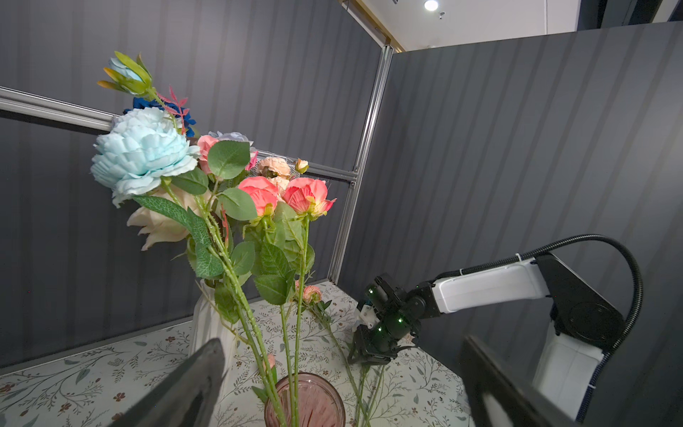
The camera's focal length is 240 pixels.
Find the left/right offset of the white vase at [207, 326] relative to the tips of the gripper. I need it in metres. Answer: left 0.237 meters
fingertips to the white vase at [207, 326], forward component along the gripper's pointing direction only in metres? Answer: 0.239 meters
fingertips—the stem at [307, 220] distance in metres? Answer: 0.291 meters
